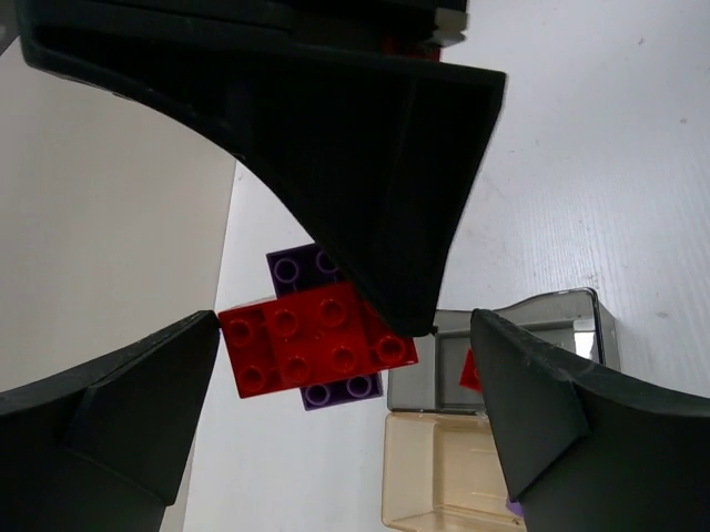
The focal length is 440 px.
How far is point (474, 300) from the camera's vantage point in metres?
0.394

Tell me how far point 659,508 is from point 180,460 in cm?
11.3

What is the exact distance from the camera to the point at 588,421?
7.5cm

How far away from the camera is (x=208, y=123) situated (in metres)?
0.091

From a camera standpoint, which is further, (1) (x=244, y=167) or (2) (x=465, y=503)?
(1) (x=244, y=167)

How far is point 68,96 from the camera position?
22.79 inches

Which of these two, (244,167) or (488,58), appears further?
(244,167)

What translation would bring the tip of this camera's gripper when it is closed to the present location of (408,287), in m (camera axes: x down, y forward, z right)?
(-0.012, -0.019, 0.021)

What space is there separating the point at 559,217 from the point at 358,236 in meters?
0.301

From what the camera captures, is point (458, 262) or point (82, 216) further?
point (82, 216)

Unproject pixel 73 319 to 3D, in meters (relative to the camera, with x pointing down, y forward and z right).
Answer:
(0.058, 0.526, -0.349)

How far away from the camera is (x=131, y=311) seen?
58.3cm

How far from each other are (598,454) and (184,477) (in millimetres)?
636

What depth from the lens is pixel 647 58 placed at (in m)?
0.356

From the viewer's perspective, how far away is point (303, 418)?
488mm

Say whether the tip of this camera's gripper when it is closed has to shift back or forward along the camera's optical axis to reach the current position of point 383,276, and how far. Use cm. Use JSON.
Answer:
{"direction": "back", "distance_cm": 2.3}

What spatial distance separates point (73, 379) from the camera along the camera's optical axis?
8.8cm

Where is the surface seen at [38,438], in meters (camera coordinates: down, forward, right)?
(0.027, 0.069, -0.051)

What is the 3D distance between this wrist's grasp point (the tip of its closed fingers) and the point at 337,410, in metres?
0.336

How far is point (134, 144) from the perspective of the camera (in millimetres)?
639

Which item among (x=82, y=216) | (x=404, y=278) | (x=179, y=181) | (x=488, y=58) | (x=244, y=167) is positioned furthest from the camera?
(x=244, y=167)

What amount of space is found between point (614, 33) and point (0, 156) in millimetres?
664

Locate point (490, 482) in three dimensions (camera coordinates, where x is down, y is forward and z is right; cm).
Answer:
(16.5, 33.7, 10.4)

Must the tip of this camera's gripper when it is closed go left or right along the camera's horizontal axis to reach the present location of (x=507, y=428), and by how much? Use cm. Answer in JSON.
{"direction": "right", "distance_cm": 4.6}

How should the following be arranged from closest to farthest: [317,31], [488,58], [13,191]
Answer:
[317,31] < [488,58] < [13,191]

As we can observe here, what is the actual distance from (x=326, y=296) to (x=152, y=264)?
21.90 inches
